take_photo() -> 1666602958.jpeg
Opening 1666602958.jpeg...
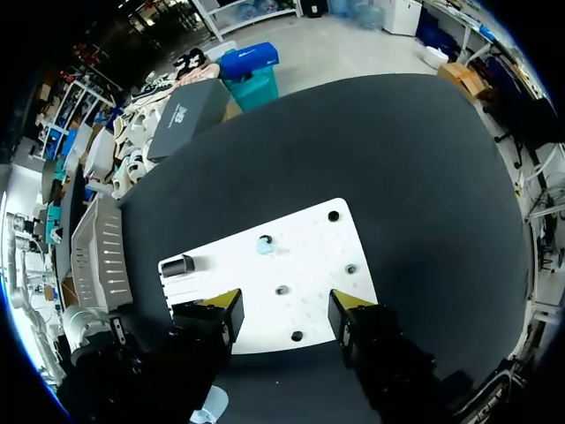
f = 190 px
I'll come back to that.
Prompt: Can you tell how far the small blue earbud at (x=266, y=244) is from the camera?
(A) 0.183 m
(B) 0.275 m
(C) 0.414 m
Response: A

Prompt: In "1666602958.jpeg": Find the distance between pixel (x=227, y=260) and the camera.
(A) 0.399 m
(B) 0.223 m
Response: B

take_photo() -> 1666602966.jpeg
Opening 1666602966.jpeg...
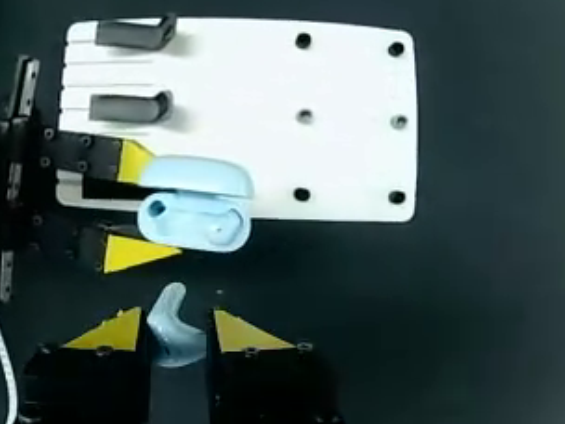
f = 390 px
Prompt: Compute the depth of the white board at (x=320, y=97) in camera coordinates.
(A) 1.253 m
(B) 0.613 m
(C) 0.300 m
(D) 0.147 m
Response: C

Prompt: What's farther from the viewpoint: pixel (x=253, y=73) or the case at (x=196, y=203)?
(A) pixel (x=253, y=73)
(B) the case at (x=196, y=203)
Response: A

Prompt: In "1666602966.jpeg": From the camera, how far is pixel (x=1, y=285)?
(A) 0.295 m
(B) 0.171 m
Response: B

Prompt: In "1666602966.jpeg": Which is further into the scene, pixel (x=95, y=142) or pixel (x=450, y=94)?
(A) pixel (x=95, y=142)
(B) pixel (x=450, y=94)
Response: B

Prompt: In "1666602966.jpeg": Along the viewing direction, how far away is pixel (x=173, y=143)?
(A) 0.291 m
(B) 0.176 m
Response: A

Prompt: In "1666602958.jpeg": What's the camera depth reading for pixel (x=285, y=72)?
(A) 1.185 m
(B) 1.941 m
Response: A

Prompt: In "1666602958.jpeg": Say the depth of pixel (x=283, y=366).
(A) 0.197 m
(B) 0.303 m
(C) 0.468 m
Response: A

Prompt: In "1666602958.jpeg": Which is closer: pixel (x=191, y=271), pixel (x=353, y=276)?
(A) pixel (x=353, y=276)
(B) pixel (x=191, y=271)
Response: A

